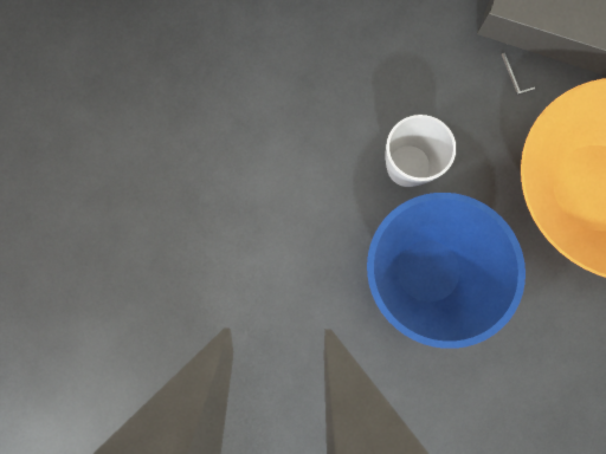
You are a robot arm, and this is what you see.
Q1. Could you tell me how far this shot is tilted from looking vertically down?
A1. 9°.

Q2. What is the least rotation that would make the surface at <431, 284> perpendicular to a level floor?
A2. 90°.

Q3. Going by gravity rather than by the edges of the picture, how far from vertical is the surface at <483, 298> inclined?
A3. 27°.

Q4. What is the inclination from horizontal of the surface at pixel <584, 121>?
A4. 41°.

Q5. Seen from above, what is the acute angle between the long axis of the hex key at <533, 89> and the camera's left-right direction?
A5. 74°.

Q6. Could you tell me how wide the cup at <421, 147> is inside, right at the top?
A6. 4.6cm.

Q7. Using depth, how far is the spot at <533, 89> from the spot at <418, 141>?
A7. 11.1cm.

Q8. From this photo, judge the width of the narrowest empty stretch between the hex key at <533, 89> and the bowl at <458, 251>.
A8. 12.6cm.

